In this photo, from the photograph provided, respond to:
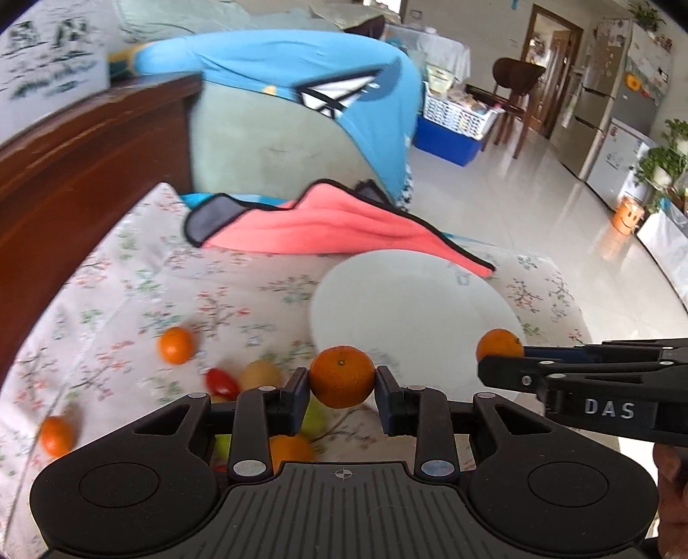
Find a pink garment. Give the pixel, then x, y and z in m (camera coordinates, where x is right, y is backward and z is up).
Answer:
(327, 228), at (-0.020, -0.344, 0.075)

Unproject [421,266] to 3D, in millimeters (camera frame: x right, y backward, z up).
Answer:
(82, -337, 33)

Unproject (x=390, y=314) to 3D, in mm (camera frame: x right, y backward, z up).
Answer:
(41, -289, -16)

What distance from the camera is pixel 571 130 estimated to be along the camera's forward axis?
2.293m

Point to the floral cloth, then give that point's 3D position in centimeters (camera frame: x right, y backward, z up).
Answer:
[129, 274], at (-21.5, -26.9, 2.3)

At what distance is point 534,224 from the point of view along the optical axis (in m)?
1.268

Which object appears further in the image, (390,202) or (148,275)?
(390,202)

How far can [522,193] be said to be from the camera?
5.018 ft

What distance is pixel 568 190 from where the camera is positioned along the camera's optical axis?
6.163 feet

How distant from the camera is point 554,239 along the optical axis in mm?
1204

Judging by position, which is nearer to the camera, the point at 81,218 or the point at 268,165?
the point at 81,218

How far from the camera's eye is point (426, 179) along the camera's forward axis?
1.360m

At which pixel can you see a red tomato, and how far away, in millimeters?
[221, 381], 205 millimeters

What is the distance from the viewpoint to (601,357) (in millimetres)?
138

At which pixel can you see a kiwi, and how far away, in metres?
(259, 374), 0.208 metres

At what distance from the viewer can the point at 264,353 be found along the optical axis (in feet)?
0.800

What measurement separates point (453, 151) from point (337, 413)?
173.2 centimetres

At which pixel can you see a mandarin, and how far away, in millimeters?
[342, 376], 136 millimeters

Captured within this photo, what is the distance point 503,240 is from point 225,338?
3.694 ft

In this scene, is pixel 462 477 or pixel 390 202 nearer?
pixel 462 477

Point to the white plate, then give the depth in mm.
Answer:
(412, 310), 298 mm

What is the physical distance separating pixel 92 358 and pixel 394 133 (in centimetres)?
40.5

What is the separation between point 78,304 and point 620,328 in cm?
142.0
